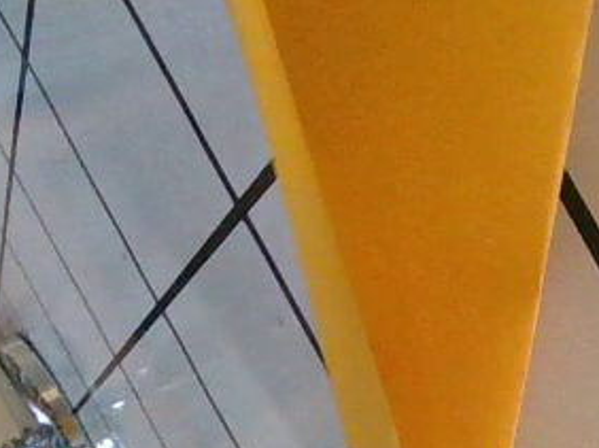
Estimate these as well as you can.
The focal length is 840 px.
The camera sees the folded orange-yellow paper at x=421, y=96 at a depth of 11 cm.
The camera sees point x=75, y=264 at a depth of 38 cm.
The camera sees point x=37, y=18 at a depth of 28 cm.
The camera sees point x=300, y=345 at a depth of 21 cm.
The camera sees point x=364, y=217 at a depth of 12 cm.
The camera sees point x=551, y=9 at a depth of 10 cm.
